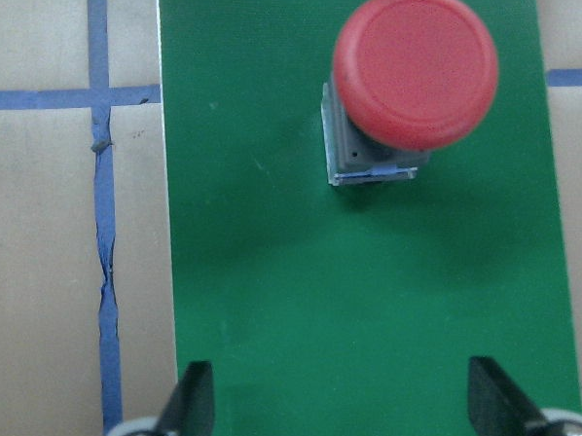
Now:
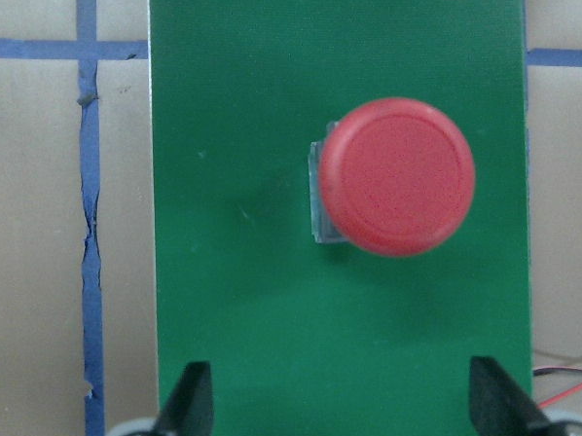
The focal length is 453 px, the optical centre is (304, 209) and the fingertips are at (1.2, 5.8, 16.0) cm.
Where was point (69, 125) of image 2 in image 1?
[84, 172]
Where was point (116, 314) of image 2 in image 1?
[134, 365]
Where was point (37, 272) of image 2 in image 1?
[53, 323]
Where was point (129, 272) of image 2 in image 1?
[147, 319]
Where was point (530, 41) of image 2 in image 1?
[546, 63]
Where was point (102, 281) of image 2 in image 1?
[120, 331]
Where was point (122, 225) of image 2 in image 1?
[138, 271]
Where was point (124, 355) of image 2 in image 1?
[143, 405]
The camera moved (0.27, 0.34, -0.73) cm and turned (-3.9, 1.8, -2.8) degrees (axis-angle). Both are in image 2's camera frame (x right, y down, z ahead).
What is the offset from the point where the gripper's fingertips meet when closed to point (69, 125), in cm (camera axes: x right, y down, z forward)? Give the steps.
In image 1: (84, 172)
Lens distortion: small
Without the rotation = (84, 172) rotated by (3.9, -1.8, 2.8) degrees = (67, 129)
Parallax in y = 129 - 125 = 4 px, too small to triangulate
Depth ≈ 23.8 cm
Right of the camera = (x - centre x) * depth / focal length = (69 - 304) * 23.8 / 453 = -12.3 cm
Down from the camera = (y - centre y) * depth / focal length = (125 - 209) * 23.8 / 453 = -4.4 cm
From the fingertips = (right, down, depth) - fingertips = (-12.3, -4.4, 23.8) - (1.2, 5.8, 16.0) = (-13.5, -10.2, 7.8) cm
Would the fingertips close on that exact spot? no
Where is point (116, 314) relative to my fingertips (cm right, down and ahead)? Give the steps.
In image 1: (134, 365)
Lens distortion: small
Without the rotation = (134, 365) rotated by (3.9, -1.8, 2.8) degrees = (115, 324)
Parallax in y = 324 - 314 = 10 px
Pixels from centre = 324 - 209 = 115 px
Depth = (focal length * move down - pixels from centre * move ahead) / parallax = (453 * 0.34 - 115 * (-0.73)) / 10 = (154.02 - (-83.95)) / 10 = 237.97 / 10 = 23.8 cm
Right of the camera = (x - centre x) * depth / focal length = (116 - 304) * 23.8 / 453 = -9.9 cm
Down from the camera = (y - centre y) * depth / focal length = (314 - 209) * 23.8 / 453 = 5.5 cm
From the fingertips = (right, down, depth) - fingertips = (-9.9, 5.5, 23.8) - (1.2, 5.8, 16.0) = (-11.1, -0.3, 7.8) cm
Would the fingertips close on that exact spot? no
